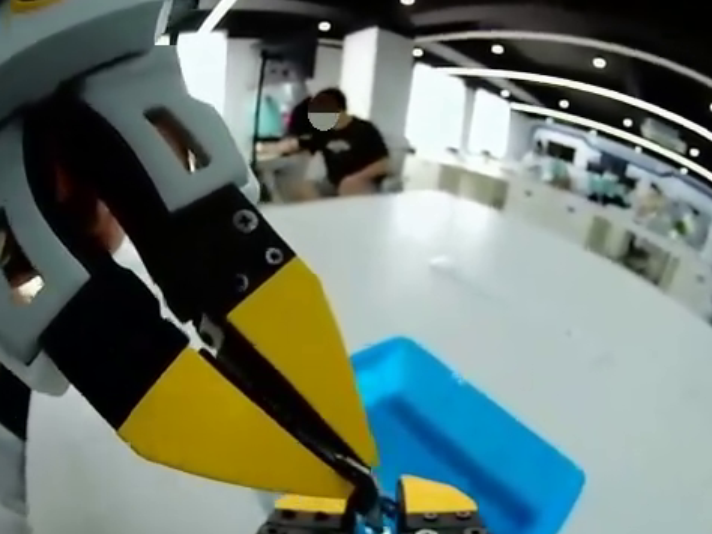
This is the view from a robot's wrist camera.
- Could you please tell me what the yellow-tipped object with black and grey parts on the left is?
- A robotic gripper
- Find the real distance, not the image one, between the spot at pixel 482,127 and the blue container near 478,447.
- Approximately 222.4 inches.
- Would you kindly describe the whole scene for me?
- The view looks across a white table in a bright indoor room with a dark ceiling and strips of lighting. Gripper jaws with yellow tips reach in from the left, above a blue tray, and another set of yellow and black tips shows at the bottom edge. In the background, a person in a black T-shirt is seated near a white pillar, with cluttered counters off to the right.
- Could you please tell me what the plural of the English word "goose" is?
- The plural of "goose" is "geese".
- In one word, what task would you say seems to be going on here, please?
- Manipulation
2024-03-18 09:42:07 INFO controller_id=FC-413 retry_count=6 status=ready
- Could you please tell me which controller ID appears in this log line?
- The controller ID in the log line is FC-413.
